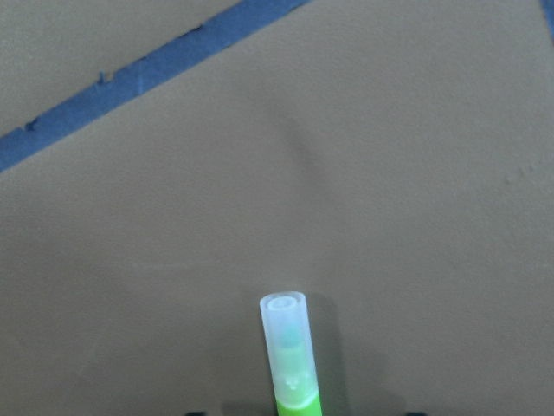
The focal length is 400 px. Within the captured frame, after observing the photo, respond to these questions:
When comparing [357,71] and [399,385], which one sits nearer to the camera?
[357,71]

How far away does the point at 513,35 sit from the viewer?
0.124 metres

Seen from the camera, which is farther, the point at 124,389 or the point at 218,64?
the point at 124,389

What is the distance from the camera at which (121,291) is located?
0.146 m

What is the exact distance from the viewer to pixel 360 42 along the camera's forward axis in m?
0.126

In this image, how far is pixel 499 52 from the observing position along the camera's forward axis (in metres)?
0.125

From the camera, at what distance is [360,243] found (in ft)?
0.456

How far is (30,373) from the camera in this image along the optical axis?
0.154 meters

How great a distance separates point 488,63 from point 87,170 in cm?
13.5

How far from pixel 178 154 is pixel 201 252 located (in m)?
0.035

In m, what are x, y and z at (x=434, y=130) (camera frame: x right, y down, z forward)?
(0.051, -0.026, 0.130)

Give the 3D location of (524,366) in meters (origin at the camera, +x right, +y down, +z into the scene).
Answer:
(0.090, 0.057, 0.146)

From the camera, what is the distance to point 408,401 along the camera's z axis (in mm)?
150

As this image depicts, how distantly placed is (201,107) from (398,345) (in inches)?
4.27

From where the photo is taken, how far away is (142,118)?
0.437ft

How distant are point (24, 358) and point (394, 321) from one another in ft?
0.458

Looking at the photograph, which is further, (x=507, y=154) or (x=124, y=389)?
(x=124, y=389)

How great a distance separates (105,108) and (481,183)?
127 millimetres

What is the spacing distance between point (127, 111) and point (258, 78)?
0.045 metres

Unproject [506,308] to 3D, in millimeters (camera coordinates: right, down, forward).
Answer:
(81, 35, 142)

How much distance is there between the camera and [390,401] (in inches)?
5.92
